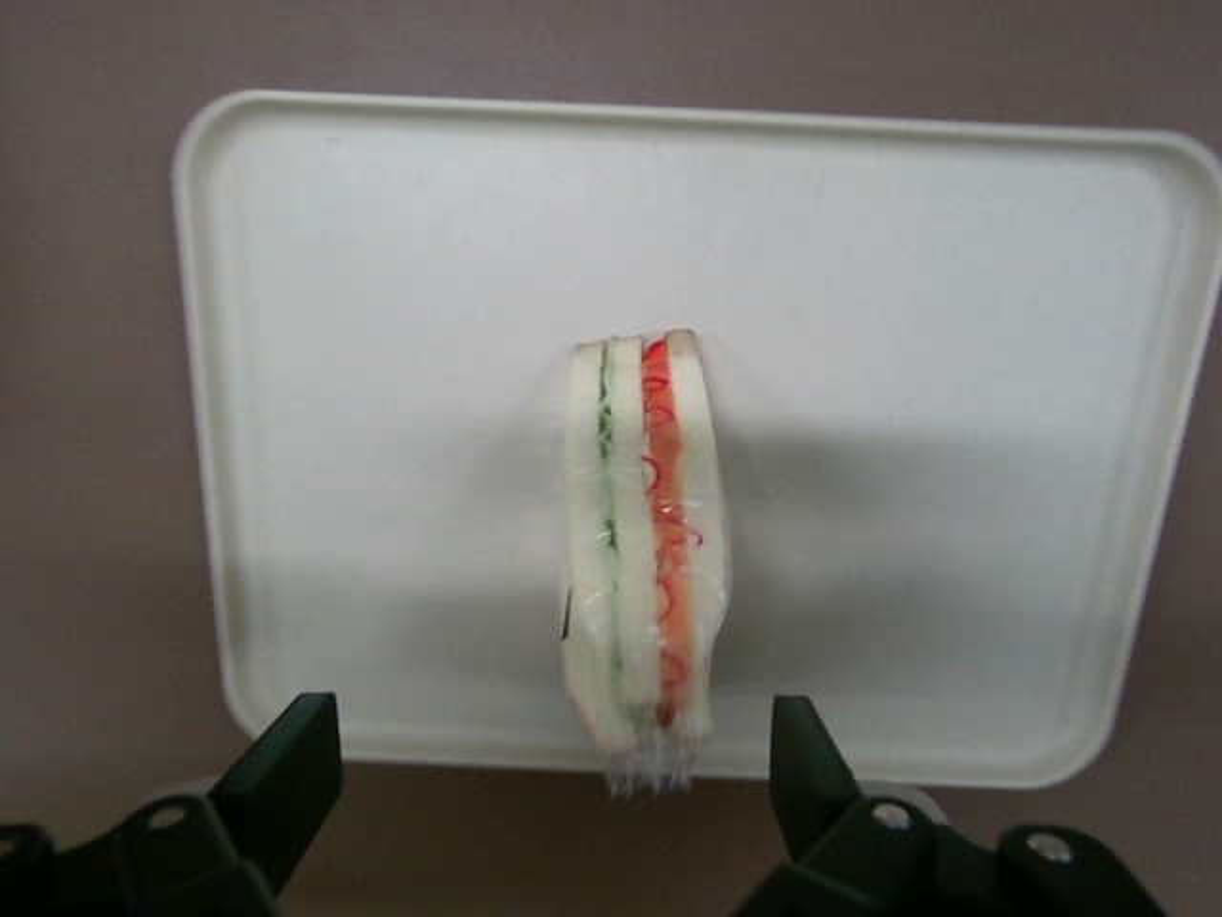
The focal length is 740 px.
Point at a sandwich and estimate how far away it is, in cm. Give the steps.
Position in the image: (642, 554)
Endpoints: (564, 560), (730, 560)
Size in the image = 730 - 564 = 166 px
Physical size ≈ 5.4 cm
Distance = focal length × physical size / size in the image = 740 × 5.4 / 166 = 24.1 cm
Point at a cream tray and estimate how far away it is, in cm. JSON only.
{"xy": [382, 287], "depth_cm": 28.3}
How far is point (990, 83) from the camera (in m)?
0.265
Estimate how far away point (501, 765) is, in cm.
33.4
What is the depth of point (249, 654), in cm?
32.1
